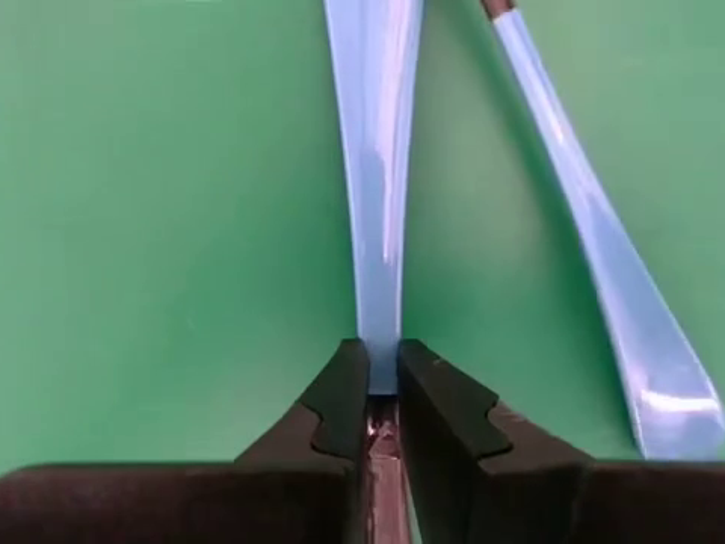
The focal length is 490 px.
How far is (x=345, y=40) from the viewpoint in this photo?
10.4 centimetres

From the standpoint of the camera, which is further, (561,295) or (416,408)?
(561,295)

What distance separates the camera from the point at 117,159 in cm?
11.2

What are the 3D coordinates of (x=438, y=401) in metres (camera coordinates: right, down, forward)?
(0.012, 0.020, 0.076)

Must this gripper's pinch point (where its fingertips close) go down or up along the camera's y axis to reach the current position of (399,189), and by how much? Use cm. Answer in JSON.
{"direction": "up", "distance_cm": 3.7}

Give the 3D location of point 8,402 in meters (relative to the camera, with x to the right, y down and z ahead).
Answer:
(-0.094, 0.035, 0.124)

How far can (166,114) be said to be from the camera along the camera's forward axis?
4.33 inches

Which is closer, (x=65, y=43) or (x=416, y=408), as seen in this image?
(x=416, y=408)

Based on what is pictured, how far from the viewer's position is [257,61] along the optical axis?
0.108m

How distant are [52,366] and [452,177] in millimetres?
111

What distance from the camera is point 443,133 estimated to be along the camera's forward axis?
11.0 cm

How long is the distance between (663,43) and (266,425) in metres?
0.126

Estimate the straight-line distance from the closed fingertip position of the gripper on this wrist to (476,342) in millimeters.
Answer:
25

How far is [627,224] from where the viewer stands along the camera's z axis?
114 millimetres

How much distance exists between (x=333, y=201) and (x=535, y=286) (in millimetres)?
51

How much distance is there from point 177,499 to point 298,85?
9.4 centimetres

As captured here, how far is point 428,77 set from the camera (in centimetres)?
10.8

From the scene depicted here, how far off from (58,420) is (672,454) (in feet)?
0.501

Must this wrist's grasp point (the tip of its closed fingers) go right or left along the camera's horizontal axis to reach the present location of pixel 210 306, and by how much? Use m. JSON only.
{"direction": "left", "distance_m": 0.041}

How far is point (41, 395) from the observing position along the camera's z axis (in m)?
0.123

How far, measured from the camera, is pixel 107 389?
123 millimetres

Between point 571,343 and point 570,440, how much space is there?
25 mm

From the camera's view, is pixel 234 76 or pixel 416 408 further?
pixel 234 76

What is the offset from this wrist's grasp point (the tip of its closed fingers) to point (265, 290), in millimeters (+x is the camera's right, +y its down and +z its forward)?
(-27, -14, 8)

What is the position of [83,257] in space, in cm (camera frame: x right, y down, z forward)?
(-6.9, -0.4, 11.6)
